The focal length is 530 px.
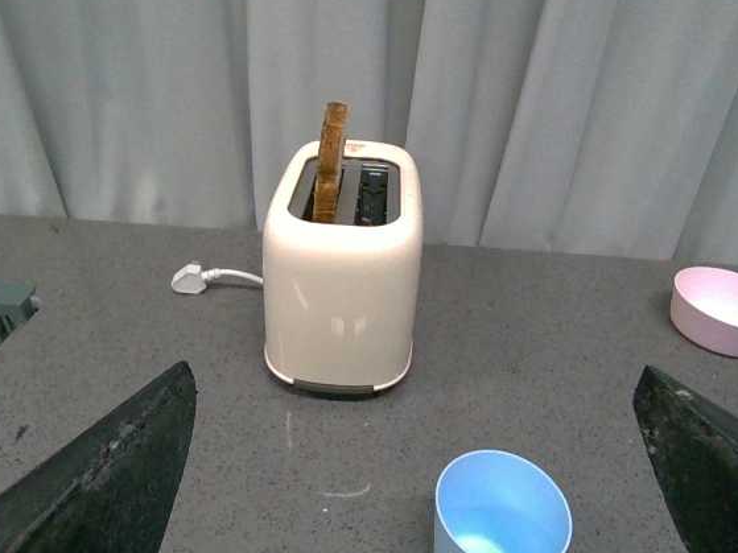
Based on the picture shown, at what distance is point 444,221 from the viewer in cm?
70.7

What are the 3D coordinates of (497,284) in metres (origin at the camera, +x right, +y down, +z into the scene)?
(0.156, 0.010, 0.644)

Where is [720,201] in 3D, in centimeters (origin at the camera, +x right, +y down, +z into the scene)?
(45.2, -9.7, 68.1)

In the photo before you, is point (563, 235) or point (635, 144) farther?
point (563, 235)

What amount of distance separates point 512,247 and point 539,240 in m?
0.035

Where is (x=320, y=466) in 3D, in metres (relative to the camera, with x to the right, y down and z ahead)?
(-0.038, 0.147, 0.404)

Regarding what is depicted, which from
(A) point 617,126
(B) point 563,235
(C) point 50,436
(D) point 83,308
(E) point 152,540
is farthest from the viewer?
(B) point 563,235

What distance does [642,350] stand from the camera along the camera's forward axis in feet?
1.805

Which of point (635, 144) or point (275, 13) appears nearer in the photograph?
point (275, 13)

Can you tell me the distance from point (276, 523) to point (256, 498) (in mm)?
26

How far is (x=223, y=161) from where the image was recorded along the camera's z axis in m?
0.678

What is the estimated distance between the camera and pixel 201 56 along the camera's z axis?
0.604 m

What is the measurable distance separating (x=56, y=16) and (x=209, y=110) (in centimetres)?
19.5

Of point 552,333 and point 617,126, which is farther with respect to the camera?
point 617,126

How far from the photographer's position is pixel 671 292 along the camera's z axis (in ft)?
2.141

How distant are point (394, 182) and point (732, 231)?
505 millimetres

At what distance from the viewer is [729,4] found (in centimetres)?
54.3

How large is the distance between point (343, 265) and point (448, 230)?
1.161 ft

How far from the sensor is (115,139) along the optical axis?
680 millimetres

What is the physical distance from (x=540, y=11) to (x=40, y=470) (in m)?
0.629

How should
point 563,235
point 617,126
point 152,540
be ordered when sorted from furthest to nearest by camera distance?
1. point 563,235
2. point 617,126
3. point 152,540

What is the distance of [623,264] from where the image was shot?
0.703 m

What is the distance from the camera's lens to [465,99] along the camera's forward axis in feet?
2.007
